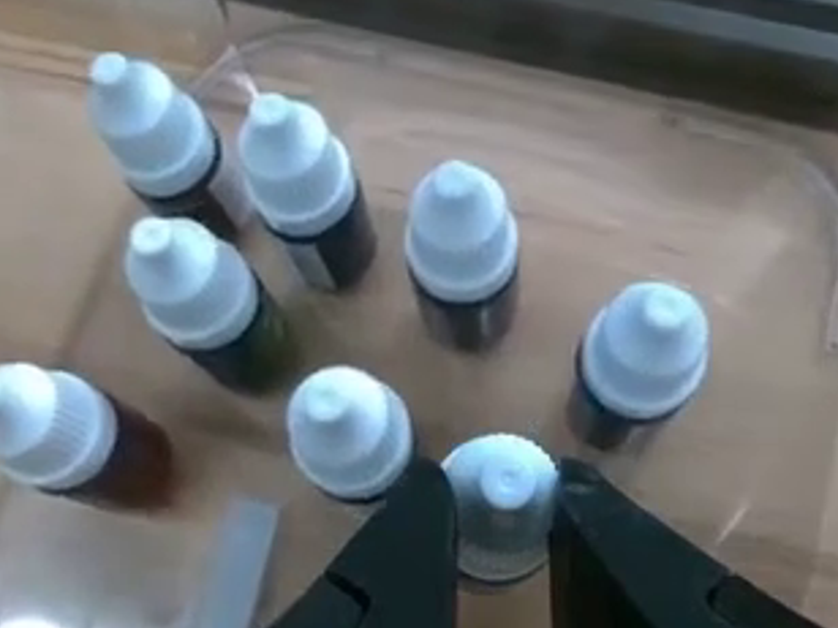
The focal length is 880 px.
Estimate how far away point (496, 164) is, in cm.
18.0
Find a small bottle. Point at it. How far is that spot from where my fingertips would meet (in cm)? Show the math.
Where the fingertips would meet: pixel (510, 496), depth ≈ 10.9 cm
Small bottle: pixel (72, 441), depth ≈ 12.9 cm
Ahead = object depth − fingertip depth = 12.9 − 10.9 = 2.0 cm
Right of the fingertips ≈ -6.2 cm
Down from the fingertips ≈ -0.4 cm
Distance = √(ahead² + right² + down²) = √(2.0² + (-6.2)² + (-0.4)²) = 6.5 cm
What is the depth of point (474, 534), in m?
0.103
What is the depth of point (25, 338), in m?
0.178
